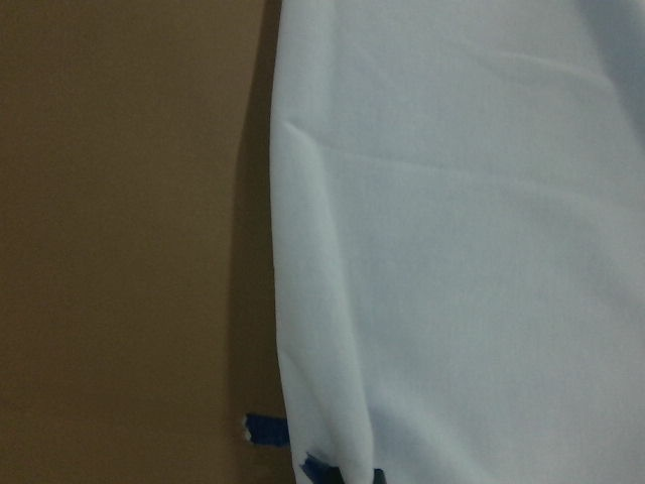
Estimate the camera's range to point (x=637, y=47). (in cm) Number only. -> 22.9
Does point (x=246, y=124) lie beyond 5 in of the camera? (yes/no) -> yes
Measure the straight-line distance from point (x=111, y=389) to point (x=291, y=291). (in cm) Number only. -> 6.9
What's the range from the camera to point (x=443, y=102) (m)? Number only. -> 0.198
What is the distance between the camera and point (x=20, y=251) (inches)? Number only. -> 6.0
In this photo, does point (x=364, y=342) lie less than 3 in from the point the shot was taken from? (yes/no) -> no
